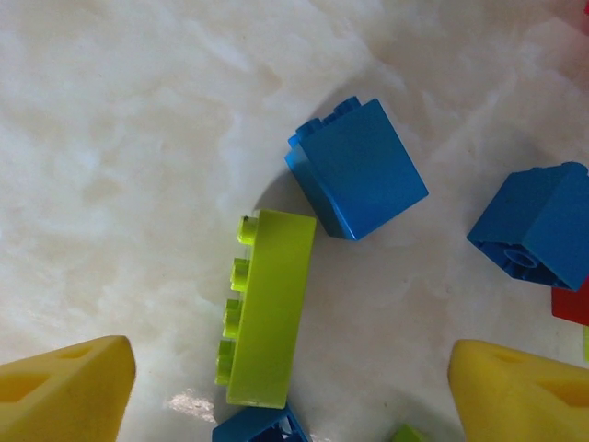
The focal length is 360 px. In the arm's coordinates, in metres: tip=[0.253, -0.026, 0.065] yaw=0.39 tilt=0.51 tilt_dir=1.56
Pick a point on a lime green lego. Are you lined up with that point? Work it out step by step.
Lime green lego: at (267, 308)
Where the gripper would land: (275, 331)
Error right in the picture ≈ -0.004 m
Error up in the picture ≈ 0.007 m
Picture right, in the arm's axes = (cos(yaw), sin(yaw)) = (cos(0.39), sin(0.39)) = (0.925, 0.380)
Picture up, in the arm's axes = (-sin(yaw), cos(yaw)) = (-0.380, 0.925)
Move = error right × picture right + error up × picture up = -0.004 × (0.925, 0.380) + 0.007 × (-0.380, 0.925) = (-0.006, 0.005) m
New position = tip + move = (0.253, -0.026) + (-0.006, 0.005) = (0.247, -0.021) m
Length of the move = √((-0.006)² + 0.005²) = 0.008 m
Lined up (within 0.02 m)? 0.008 < 0.02, so yes
